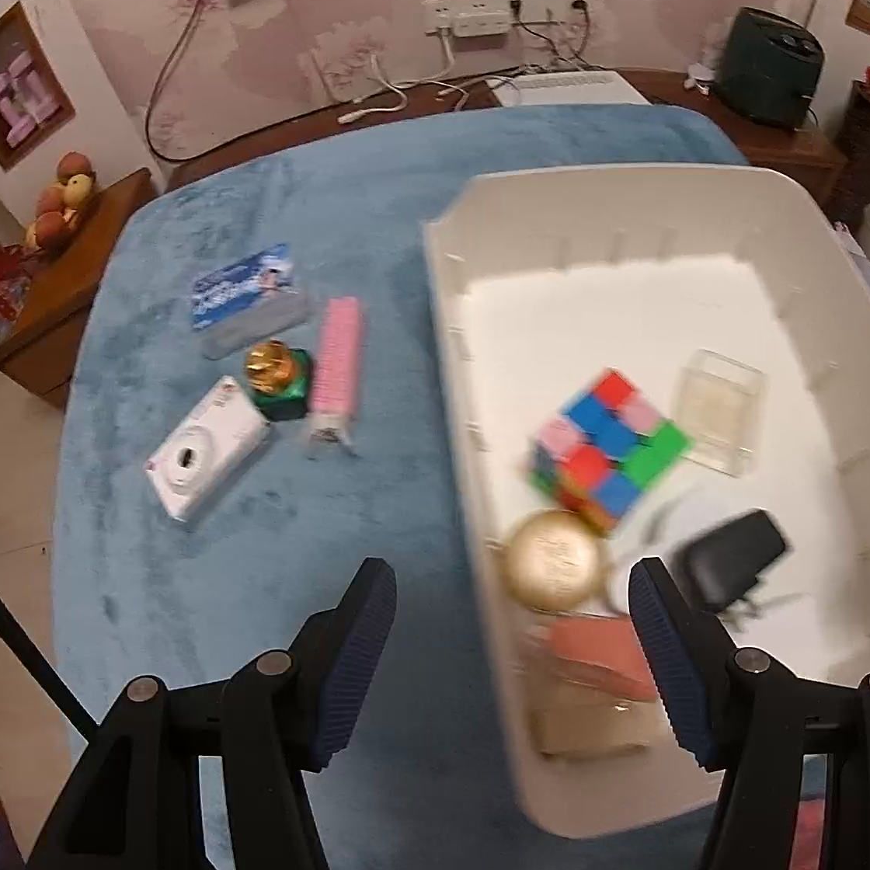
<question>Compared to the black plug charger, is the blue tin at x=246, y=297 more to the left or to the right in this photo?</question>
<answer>Left.</answer>
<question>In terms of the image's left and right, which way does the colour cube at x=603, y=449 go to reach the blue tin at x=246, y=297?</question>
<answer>Left.</answer>
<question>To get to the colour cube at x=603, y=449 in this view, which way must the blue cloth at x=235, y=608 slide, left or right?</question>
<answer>Right.</answer>
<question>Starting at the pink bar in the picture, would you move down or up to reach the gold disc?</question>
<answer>Down.</answer>
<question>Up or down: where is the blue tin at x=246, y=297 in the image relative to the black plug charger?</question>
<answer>Up.</answer>
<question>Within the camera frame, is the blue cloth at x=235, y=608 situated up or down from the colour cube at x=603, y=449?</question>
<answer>Down.</answer>
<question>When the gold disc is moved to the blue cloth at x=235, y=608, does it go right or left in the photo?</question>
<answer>Left.</answer>
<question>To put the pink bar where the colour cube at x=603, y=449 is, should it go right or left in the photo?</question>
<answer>Right.</answer>
